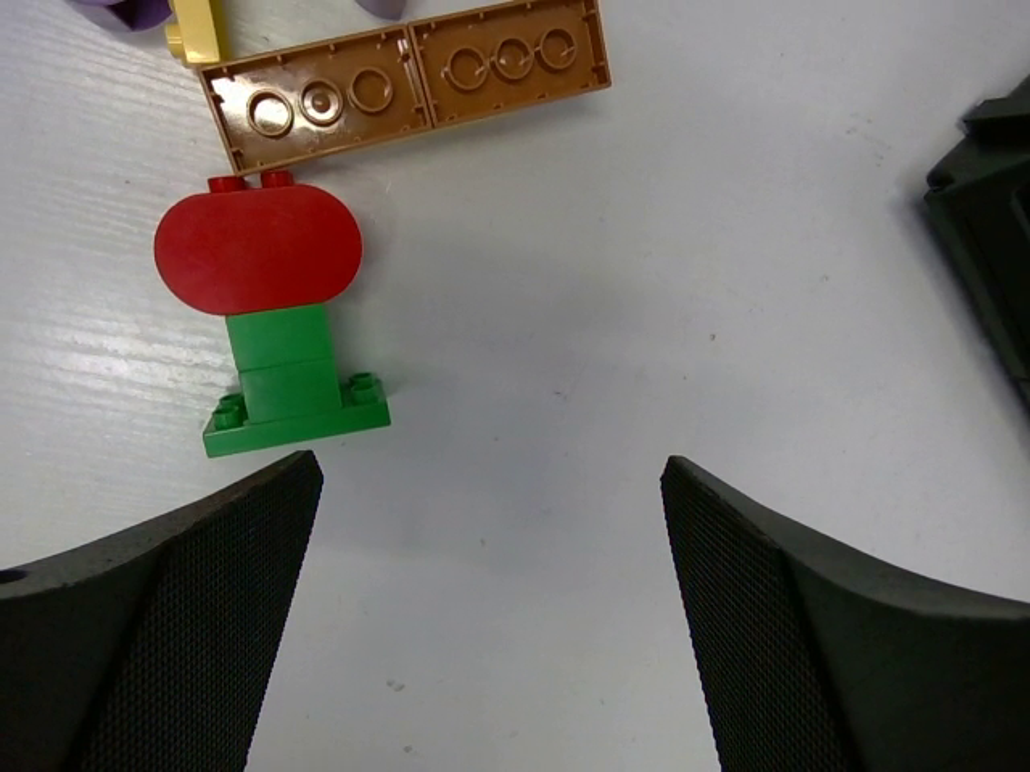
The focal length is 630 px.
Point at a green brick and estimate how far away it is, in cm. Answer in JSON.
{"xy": [287, 336], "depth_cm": 21.2}
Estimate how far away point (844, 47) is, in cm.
26.8
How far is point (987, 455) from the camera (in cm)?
36.3
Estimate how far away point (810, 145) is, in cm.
27.7
